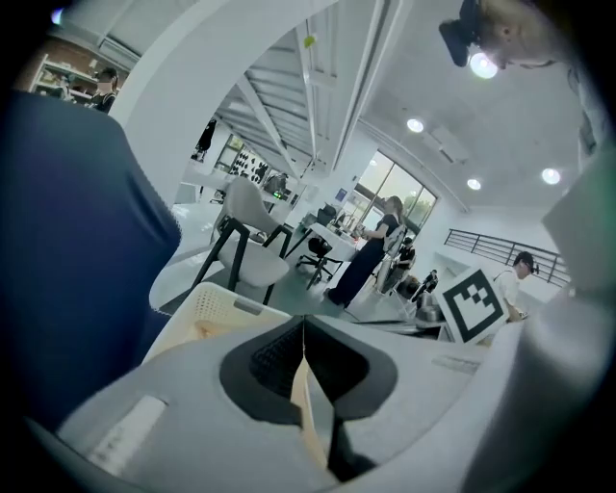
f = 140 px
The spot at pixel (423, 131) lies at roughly 3.34 meters from the camera.
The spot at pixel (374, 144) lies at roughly 4.84 meters from the camera.
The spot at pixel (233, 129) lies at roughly 1.05 meters from the camera.
